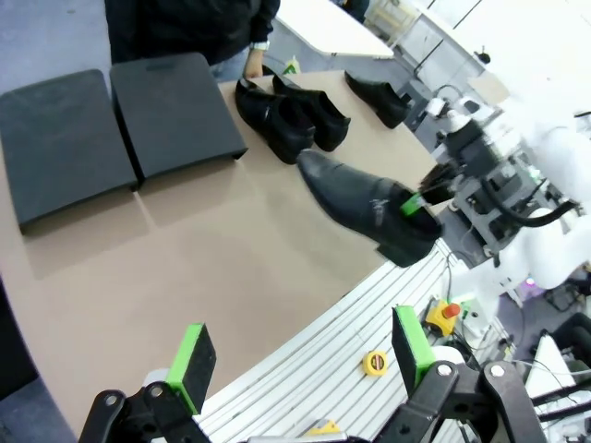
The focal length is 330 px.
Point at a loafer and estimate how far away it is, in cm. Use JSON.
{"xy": [379, 94], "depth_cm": 100.3}
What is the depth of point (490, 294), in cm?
85.4
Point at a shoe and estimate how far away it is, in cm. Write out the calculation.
Pixel: (364, 202)
Opposite edges: (300, 153), (431, 247)
Apparent span = sqrt((431 - 300)^2 + (247 - 153)^2) = 161 px
Actual span ≈ 27.3 cm
Depth = focal length * actual span / apparent span = 330 * 27.3 / 161 = 56.0 cm
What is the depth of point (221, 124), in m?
0.621
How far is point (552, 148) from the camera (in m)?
0.403
